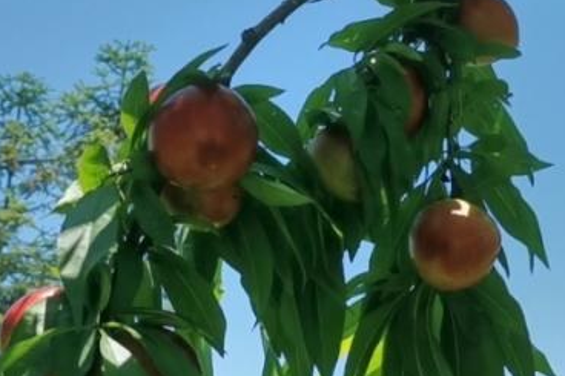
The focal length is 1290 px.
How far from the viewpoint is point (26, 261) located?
29.1 ft

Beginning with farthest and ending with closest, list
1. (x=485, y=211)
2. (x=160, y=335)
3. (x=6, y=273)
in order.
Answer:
(x=6, y=273) → (x=485, y=211) → (x=160, y=335)

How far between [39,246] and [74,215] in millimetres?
8625

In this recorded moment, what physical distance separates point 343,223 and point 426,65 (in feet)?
0.33

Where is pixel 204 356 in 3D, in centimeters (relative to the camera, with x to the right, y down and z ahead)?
(-4, 10, 74)

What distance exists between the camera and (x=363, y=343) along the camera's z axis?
741 mm

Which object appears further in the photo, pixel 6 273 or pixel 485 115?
pixel 6 273

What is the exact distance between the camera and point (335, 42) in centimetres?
74

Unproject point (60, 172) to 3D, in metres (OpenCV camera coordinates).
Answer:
(-1.59, -0.11, 9.24)

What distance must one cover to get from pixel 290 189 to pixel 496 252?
13 cm

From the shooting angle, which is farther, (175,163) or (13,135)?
(13,135)

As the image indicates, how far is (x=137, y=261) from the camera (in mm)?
628

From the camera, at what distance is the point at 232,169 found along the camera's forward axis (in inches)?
25.2

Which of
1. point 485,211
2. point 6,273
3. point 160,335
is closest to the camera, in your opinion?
point 160,335

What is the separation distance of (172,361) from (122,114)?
0.16 m

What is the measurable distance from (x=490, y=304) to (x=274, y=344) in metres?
0.12

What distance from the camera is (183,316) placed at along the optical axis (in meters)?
0.63

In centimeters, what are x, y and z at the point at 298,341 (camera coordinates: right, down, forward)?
(1, 8, 67)

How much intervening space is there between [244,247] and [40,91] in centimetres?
910

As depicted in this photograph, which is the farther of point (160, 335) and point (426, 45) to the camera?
point (426, 45)

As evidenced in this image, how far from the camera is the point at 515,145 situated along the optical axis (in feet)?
2.45

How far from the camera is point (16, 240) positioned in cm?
908

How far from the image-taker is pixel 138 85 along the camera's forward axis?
68 centimetres
